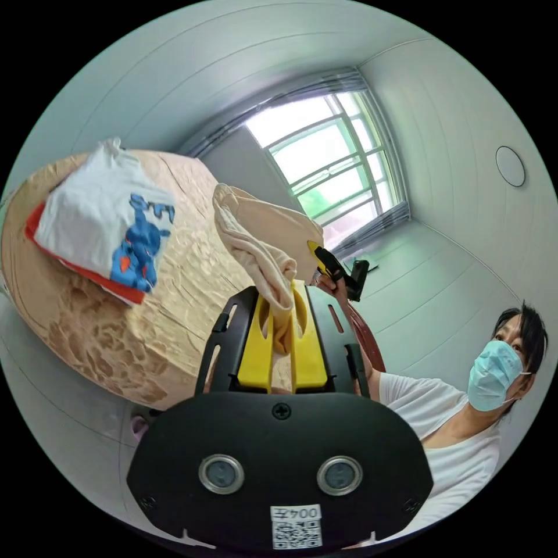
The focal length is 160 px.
What's the camera depth reading for the spot at (199, 315)? A rough figure will do. Spell it out.
Fifty-six centimetres
What's the camera depth reading for the spot at (368, 152)? A rough figure will do. Spell it out.
Two hundred thirty-eight centimetres
What's the camera depth reading for the spot at (156, 338)? A rough figure will do. Spell it out.
Thirty-five centimetres
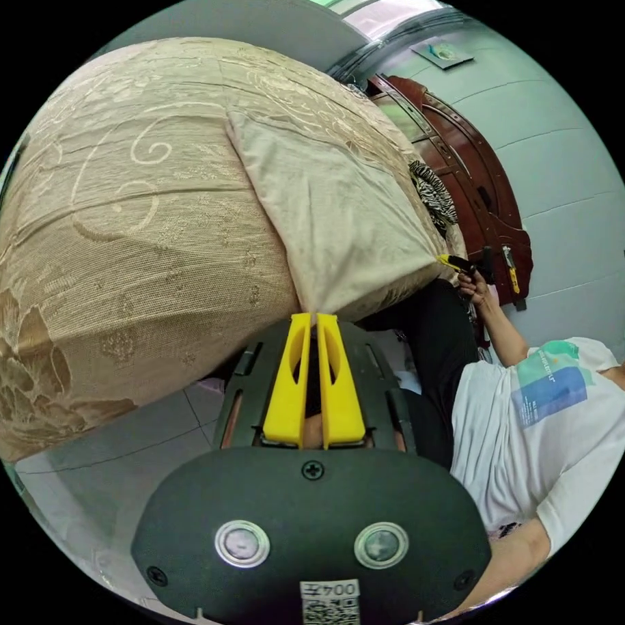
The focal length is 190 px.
What's the camera depth reading for the spot at (424, 172)? A rough figure will do. Spell it out.
Ninety-three centimetres
What's the camera depth reading for the spot at (276, 154)? A rough figure will do. Spell it out.
Twenty-eight centimetres
What's the camera depth reading for the spot at (363, 173)? A rough figure will do. Spell it out.
Forty-nine centimetres
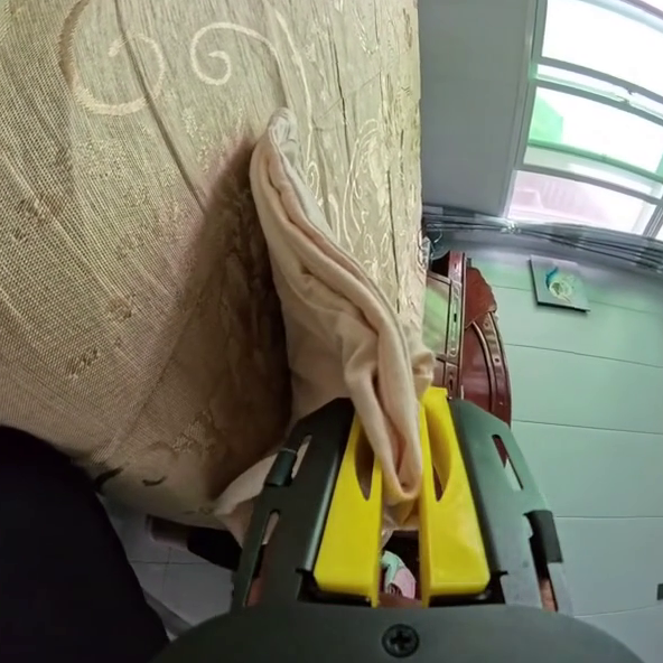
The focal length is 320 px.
What's the camera depth reading for the spot at (561, 295)? A rough figure will do. Spell it out.
Two hundred forty-two centimetres
What's the camera depth reading for the spot at (332, 202)? A rough figure will do. Spell it out.
Fifty-six centimetres
What's the camera depth reading for the spot at (511, 285)? A rough figure will do. Spell it out.
Two hundred sixty-four centimetres
